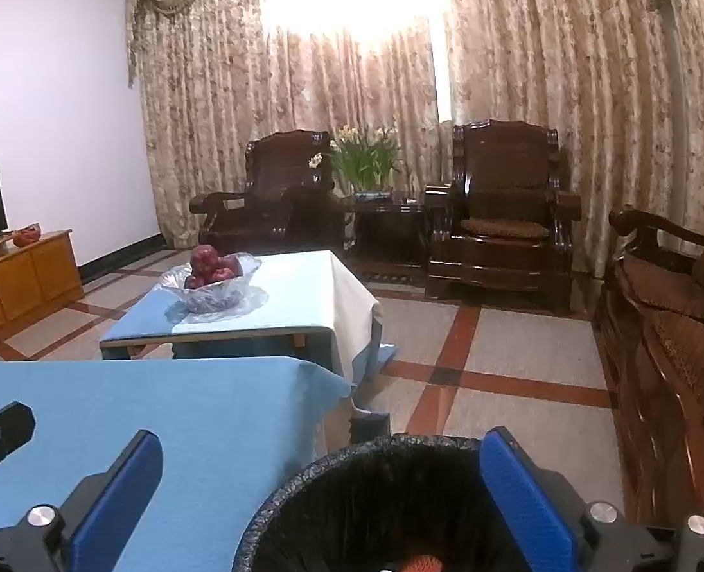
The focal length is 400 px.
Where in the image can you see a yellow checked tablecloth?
no yellow checked tablecloth in this image
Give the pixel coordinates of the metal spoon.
metal spoon not visible
Locate the round black-lined waste bin with one point.
(296, 517)
